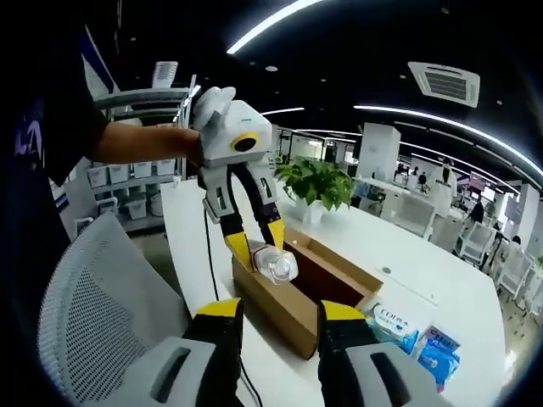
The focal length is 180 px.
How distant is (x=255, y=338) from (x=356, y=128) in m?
6.239

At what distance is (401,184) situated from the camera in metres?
4.411

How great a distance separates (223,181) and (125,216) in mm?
2661

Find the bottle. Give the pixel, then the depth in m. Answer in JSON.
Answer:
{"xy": [276, 264], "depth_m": 0.156}

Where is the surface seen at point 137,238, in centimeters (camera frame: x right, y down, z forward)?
(-186.8, 26.5, 180.2)

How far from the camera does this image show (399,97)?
238.5 centimetres

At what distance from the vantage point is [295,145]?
593.9 centimetres

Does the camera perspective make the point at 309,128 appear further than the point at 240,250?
Yes

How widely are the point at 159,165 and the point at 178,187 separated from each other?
1008 mm

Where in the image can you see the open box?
[339,271]

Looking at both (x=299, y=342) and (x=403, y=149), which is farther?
(x=403, y=149)

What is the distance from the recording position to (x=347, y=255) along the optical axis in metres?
0.626

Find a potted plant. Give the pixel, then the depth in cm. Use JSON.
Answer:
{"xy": [318, 182], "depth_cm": 75.7}

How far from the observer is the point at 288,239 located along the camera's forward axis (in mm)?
545

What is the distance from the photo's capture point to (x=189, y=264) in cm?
47.5

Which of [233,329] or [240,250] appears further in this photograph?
[240,250]

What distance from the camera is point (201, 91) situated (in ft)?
11.177

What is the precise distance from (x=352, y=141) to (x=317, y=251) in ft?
19.186

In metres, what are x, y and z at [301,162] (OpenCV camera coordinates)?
(0.099, -0.259, 0.795)

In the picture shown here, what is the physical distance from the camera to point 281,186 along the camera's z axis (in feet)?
5.029
